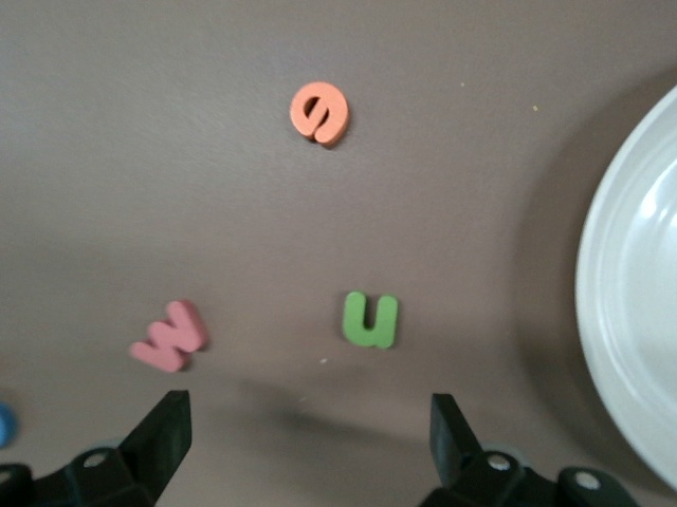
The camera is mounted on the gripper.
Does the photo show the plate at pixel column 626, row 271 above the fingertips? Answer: yes
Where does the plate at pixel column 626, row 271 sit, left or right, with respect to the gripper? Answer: right
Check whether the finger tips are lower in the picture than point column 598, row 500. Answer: no
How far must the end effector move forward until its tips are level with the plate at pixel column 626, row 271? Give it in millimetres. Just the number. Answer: 7
